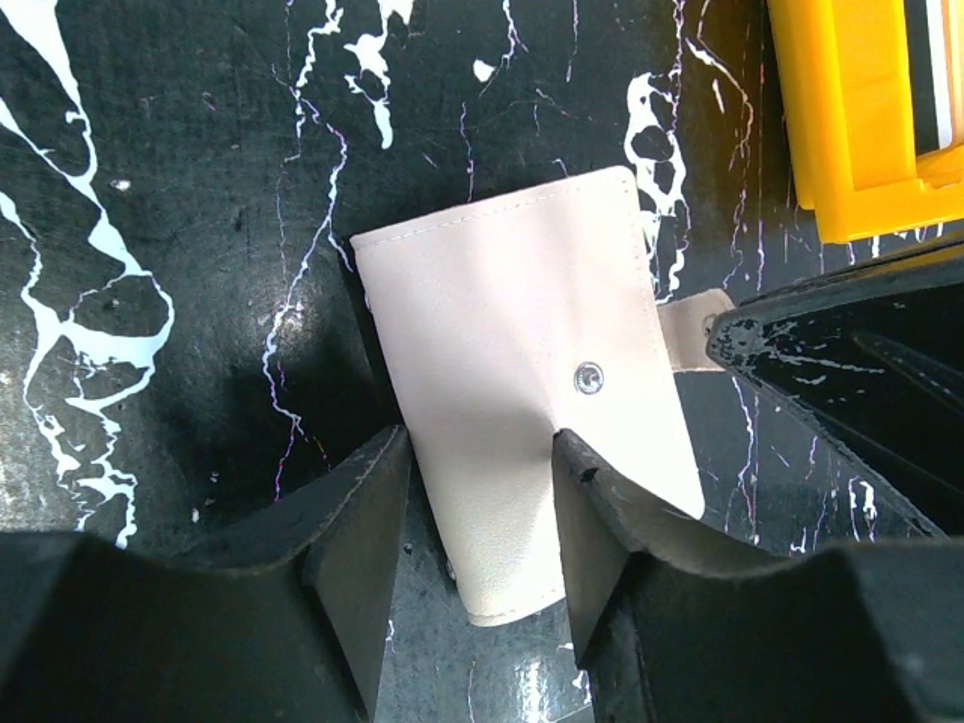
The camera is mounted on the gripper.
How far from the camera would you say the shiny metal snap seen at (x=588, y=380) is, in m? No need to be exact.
0.15m
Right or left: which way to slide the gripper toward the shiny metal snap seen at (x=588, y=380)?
right
